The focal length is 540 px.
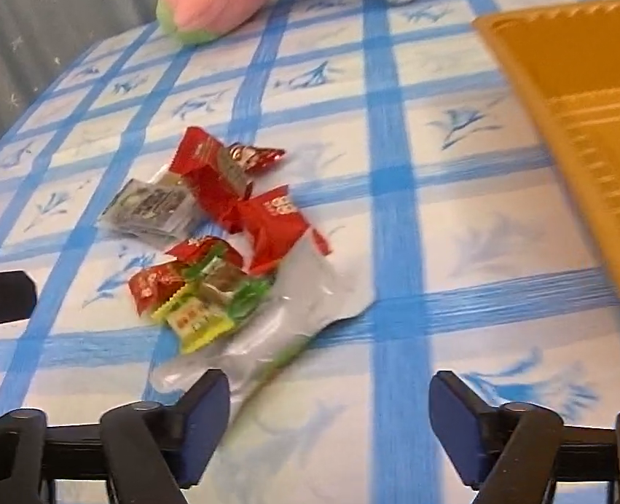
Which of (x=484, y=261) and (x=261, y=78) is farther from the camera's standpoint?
(x=261, y=78)

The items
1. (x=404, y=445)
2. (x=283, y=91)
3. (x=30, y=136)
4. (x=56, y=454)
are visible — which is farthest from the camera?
(x=30, y=136)

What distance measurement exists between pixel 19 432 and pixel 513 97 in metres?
0.391

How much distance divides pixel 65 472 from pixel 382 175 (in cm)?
29.8

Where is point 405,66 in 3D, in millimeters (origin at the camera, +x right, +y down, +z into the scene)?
(81, -159, 447)

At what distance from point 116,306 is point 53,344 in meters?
0.050

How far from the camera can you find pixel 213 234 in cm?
35.8

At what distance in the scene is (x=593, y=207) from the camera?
7.61 inches

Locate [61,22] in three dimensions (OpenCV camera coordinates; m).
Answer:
(-0.459, -0.419, 0.869)

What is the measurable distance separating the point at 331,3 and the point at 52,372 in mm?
541

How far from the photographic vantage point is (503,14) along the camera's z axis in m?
0.343

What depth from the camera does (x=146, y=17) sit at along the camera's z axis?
2.793 ft

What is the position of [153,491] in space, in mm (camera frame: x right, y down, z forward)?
(-22, 33, 68)

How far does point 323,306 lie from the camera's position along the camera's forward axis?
27.6 cm

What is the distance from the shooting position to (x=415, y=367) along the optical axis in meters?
0.242

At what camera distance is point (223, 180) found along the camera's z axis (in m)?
0.339

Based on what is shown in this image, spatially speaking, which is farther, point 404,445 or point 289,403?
point 289,403

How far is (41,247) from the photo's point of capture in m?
0.409

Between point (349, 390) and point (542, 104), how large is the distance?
171mm

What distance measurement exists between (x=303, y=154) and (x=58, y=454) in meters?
0.333

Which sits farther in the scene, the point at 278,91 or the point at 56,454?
the point at 278,91

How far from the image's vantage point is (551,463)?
0.072 meters

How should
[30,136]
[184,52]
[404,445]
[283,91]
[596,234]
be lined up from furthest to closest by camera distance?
[184,52], [30,136], [283,91], [404,445], [596,234]
